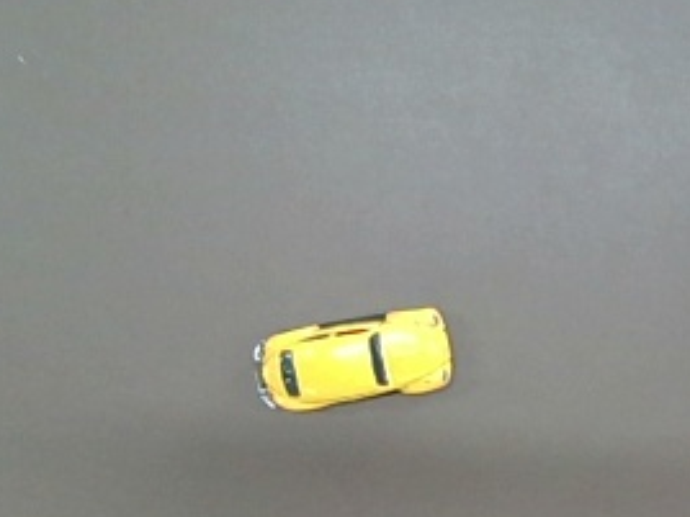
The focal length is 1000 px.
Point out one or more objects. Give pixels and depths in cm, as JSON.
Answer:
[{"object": "yellow beetle car", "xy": [354, 356], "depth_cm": 54.4}]

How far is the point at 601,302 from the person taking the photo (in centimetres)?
55.3

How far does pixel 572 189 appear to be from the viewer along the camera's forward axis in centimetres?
55.4

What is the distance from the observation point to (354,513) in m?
0.58

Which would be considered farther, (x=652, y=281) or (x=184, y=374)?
(x=184, y=374)

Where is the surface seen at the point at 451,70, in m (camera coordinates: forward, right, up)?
(0.563, 0.060, 0.102)

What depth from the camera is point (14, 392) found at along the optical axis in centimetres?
60.7

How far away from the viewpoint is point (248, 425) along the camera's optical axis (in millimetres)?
587

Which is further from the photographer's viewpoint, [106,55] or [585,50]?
[106,55]

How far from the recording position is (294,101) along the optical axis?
57.7 centimetres

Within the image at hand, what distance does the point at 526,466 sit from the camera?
0.56 m

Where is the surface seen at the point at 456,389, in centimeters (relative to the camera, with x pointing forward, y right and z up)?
(56.7, 6.4, -7.5)

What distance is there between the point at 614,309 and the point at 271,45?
238mm

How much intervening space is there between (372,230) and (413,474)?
0.466 feet

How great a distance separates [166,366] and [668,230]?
0.30 m

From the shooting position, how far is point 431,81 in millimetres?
565

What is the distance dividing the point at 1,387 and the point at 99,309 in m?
0.07
